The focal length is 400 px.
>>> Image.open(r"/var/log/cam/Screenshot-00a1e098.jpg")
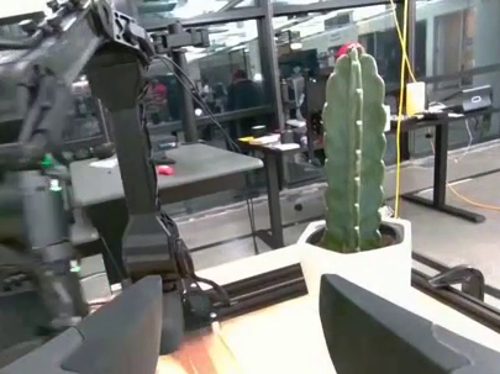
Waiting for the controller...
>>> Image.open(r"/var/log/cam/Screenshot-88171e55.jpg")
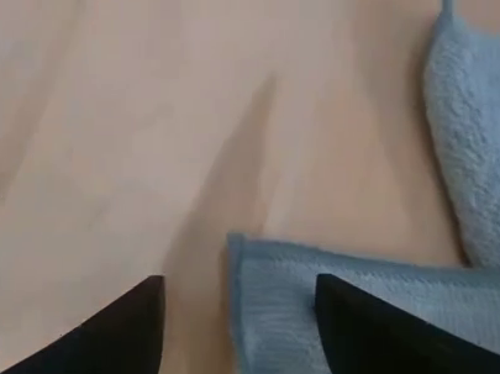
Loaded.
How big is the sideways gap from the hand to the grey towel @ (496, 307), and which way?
0.081 m to the right
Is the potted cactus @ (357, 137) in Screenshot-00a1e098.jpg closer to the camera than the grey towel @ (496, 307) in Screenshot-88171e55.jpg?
no
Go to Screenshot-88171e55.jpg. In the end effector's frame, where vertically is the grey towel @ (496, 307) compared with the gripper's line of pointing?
0.013 m down
